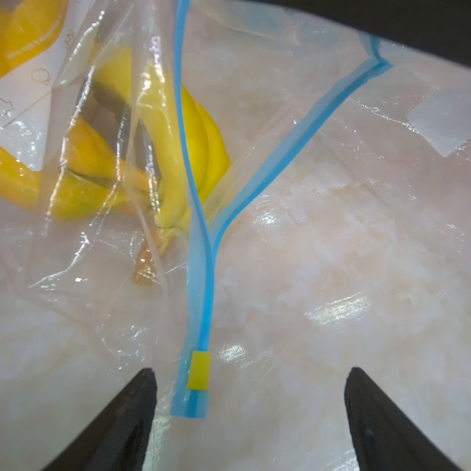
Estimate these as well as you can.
Question: Distance of the white label at (10, 108) from the gripper fingertips, in cm?
Answer: Distance is 15.6 centimeters.

